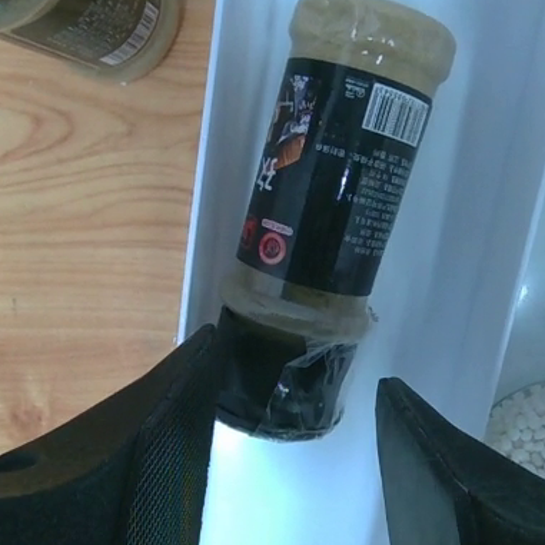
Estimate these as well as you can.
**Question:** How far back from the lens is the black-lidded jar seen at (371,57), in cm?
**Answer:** About 13.4 centimeters

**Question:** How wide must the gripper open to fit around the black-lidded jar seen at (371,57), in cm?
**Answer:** About 3.5 centimeters

